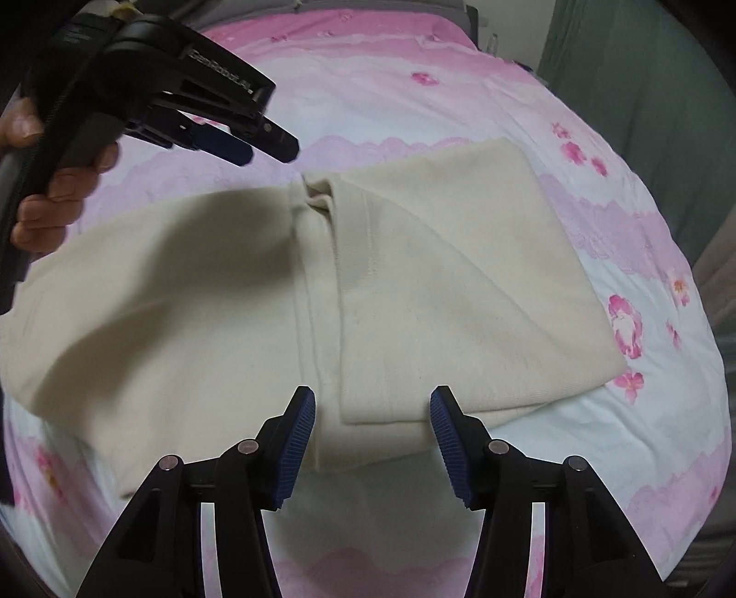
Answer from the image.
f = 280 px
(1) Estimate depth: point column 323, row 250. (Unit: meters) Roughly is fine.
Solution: Around 0.18m
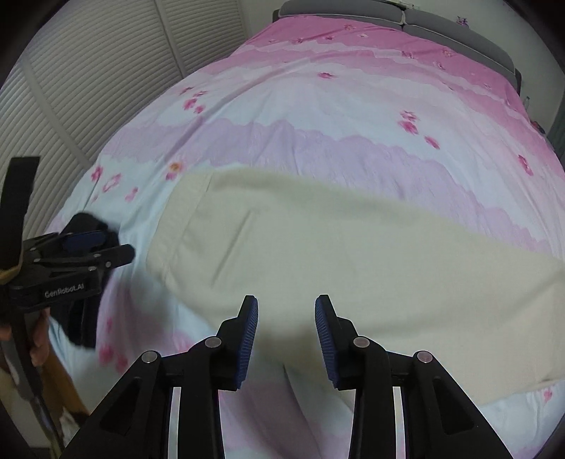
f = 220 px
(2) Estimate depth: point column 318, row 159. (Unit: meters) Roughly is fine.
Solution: Around 0.31m
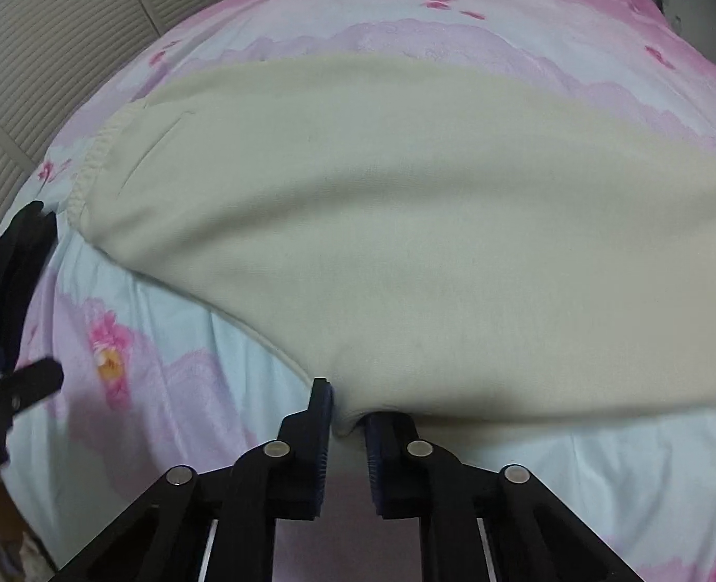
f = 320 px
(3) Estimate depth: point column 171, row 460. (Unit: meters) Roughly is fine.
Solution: Around 0.15m
